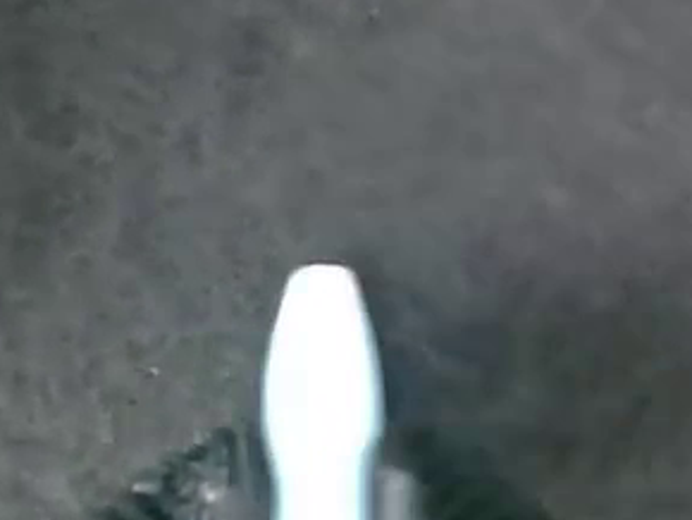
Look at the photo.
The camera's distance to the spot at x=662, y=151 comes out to 4.3 inches.
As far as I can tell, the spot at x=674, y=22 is 4.1 inches from the camera.
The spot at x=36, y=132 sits 4.5 inches from the camera.
